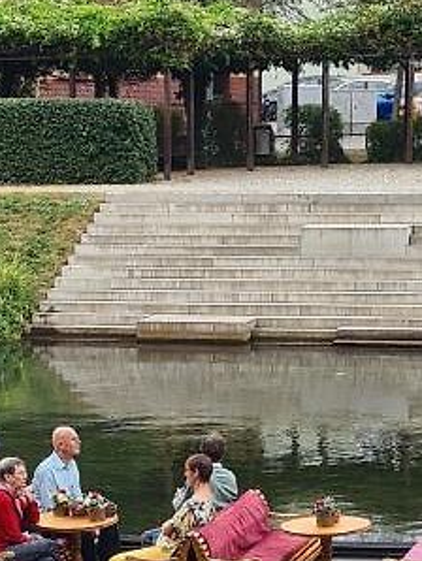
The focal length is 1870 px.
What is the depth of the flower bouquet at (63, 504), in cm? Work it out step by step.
Edge pixels: (62, 490), (62, 516)
Actual size ≈ 19.6 cm
Size in the image = 516 - 490 = 26 px
Distance = focal length × actual size / size in the image = 1870 × 19.6 / 26 = 1409.7 cm
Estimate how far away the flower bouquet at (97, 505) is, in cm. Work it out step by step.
Edge pixels: (82, 508), (116, 508)
Actual size ≈ 25.9 cm
Size in the image = 116 - 82 = 34 px
Distance = focal length × actual size / size in the image = 1870 × 25.9 / 34 = 1424.5 cm
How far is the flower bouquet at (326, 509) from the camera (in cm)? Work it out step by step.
Edge pixels: (326, 495), (326, 527)
Actual size ≈ 23.2 cm
Size in the image = 527 - 495 = 32 px
Distance = focal length × actual size / size in the image = 1870 × 23.2 / 32 = 1355.8 cm
